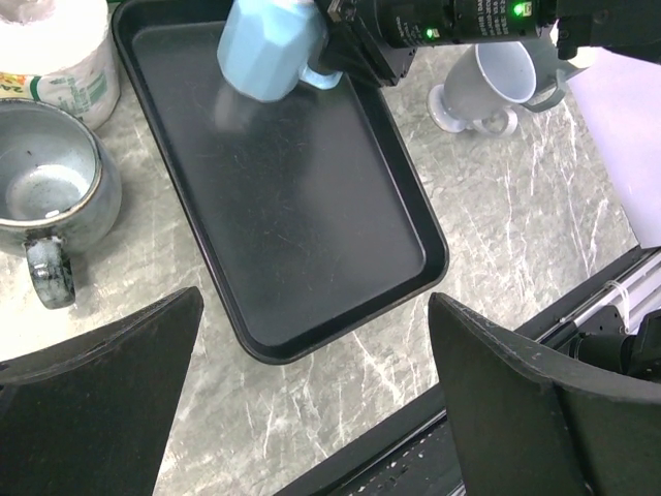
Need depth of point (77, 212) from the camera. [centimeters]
24.0 centimetres
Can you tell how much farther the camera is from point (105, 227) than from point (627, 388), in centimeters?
21.5 centimetres
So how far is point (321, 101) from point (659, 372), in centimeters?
43.6 centimetres
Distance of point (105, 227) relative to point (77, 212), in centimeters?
4.5 centimetres
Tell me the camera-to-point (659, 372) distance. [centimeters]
39.4 centimetres
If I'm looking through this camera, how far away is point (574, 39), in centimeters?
21.5 centimetres
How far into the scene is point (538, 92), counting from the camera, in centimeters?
47.4 centimetres
